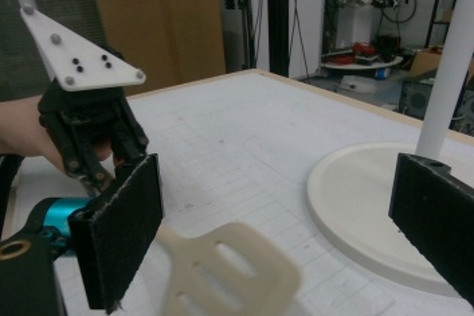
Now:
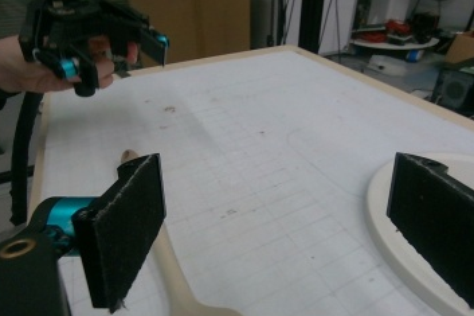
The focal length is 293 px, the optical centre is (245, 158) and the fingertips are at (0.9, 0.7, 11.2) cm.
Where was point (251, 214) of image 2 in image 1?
[206, 206]
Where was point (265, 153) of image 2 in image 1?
[222, 158]
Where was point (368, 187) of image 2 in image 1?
[309, 176]
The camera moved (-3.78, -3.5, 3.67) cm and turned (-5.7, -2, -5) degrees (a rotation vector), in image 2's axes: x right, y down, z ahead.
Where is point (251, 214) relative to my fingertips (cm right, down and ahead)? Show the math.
Match in image 1: (206, 206)
Lens distortion: small
Without the rotation = (206, 206) rotated by (5.7, 2, 5) degrees = (214, 173)
Shift in y = 173 − 214 = -41 px
Pixels from centre = 173 − 158 = 15 px
Depth = (focal length × move down − pixels from centre × move ahead) / shift = (293 × (-3.5) − 15 × 3.67) / (-41) = (-1025.5 − 55.05) / (-41) = -1080.55 / (-41) = 26.4 cm
Right of the camera = (x − centre x) × depth / focal length = (251 − 245) × 26.4 / 293 = 0.5 cm
Down from the camera = (y − centre y) × depth / focal length = (214 − 158) × 26.4 / 293 = 5.0 cm
Offset = (right, down, depth) − fingertips = (0.5, 5.0, 26.4) − (0.9, 0.7, 11.2) = (-0.4, 4.3, 15.2) cm
Between the fingers? no
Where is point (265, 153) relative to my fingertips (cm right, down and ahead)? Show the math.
Match in image 1: (222, 158)
Lens distortion: small
Without the rotation = (222, 158) rotated by (5.7, 2, 5) degrees = (234, 127)
Shift in x = 234 − 265 = -31 px
Pixels from centre = 234 − 245 = -11 px
Depth = (focal length × move right − pixels from centre × move ahead) / shift = (293 × (-3.78) − (-11) × 3.67) / (-31) = (-1107.54 − (-40.37)) / (-31) = -1067.17 / (-31) = 34.4 cm
Right of the camera = (x − centre x) × depth / focal length = (265 − 245) × 34.4 / 293 = 2.3 cm
Down from the camera = (y − centre y) × depth / focal length = (153 − 158) × 34.4 / 293 = -0.6 cm
Offset = (right, down, depth) − fingertips = (2.3, -0.6, 34.4) − (0.9, 0.7, 11.2) = (1.4, -1.3, 23.2) cm
Between the fingers? no
